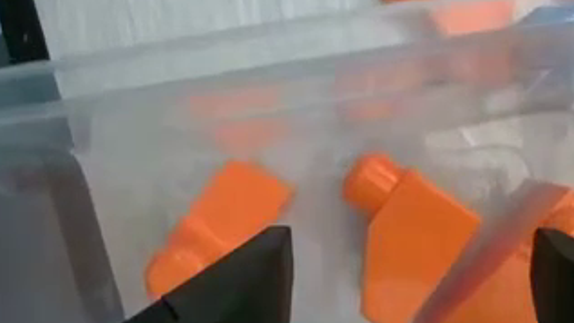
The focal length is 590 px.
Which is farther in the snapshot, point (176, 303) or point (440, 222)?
point (440, 222)

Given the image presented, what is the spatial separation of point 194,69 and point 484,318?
15.8 cm

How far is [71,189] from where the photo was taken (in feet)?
1.016

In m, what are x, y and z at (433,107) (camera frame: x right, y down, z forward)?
(0.070, -0.026, 0.275)

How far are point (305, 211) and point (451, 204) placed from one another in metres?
0.077

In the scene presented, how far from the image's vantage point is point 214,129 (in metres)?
0.294

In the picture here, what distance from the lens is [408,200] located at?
0.795ft

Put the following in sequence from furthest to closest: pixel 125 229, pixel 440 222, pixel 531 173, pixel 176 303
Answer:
1. pixel 125 229
2. pixel 531 173
3. pixel 440 222
4. pixel 176 303

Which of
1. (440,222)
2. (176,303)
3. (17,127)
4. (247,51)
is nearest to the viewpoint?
(176,303)

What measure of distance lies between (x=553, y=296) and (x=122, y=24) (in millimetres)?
259

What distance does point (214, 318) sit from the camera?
69mm

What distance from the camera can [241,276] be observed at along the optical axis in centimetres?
8.1

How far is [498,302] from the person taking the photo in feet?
0.746

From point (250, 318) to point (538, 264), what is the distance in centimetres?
5.7

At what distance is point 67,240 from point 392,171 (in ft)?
0.550

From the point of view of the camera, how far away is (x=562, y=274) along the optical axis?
0.298 feet

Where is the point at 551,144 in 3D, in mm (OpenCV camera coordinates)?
(125, -8, 266)

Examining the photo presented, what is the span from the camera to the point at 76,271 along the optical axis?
30.9cm

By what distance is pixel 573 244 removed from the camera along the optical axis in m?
0.091

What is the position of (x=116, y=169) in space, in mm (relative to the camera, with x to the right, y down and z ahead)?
(-83, 4, 304)

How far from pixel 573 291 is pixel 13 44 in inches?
11.86

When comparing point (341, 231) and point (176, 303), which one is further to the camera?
point (341, 231)
